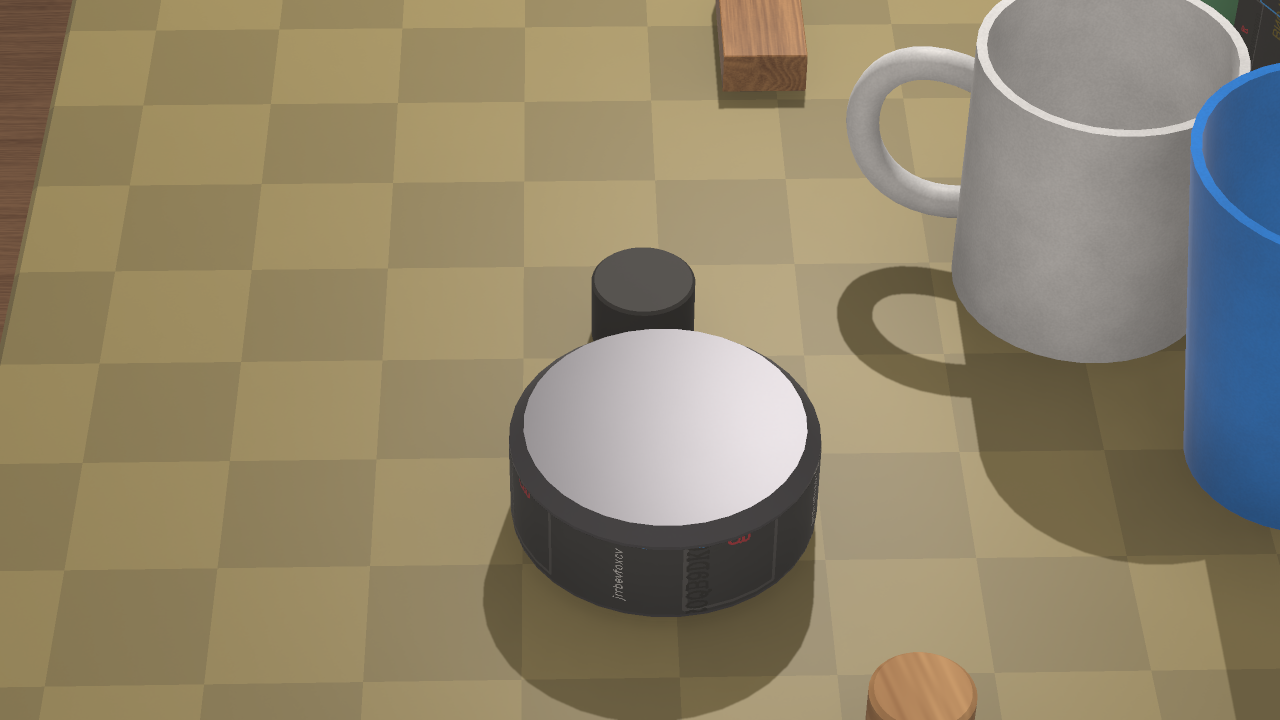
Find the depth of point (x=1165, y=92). about 842 millimeters
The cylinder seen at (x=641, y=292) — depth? about 816 millimeters
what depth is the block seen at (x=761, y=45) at about 918 millimeters
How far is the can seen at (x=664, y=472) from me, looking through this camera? about 743 millimeters
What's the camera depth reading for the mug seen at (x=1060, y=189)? about 787 millimeters
